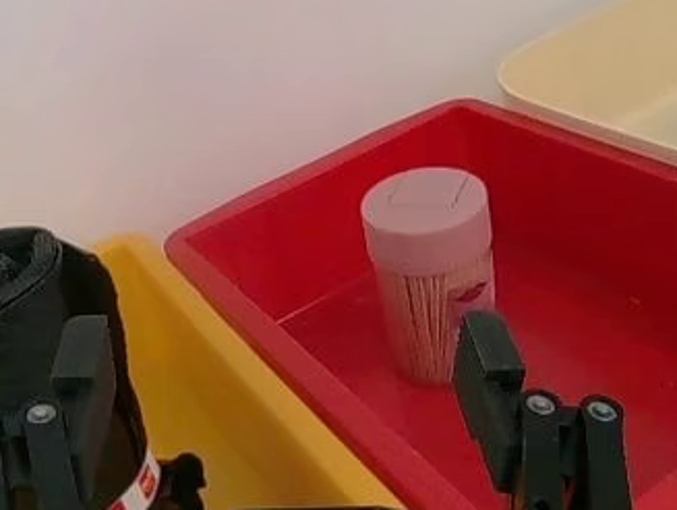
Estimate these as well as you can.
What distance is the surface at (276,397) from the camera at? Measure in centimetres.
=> 26.1
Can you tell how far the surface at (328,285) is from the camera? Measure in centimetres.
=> 41.9
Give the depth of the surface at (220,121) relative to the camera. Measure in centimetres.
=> 44.5
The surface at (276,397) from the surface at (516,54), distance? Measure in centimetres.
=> 26.9
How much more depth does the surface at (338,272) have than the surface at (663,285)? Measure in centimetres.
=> 7.1
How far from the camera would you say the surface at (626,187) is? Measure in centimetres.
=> 34.3
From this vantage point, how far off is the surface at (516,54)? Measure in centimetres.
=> 44.9
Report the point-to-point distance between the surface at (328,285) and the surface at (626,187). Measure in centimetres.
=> 15.1
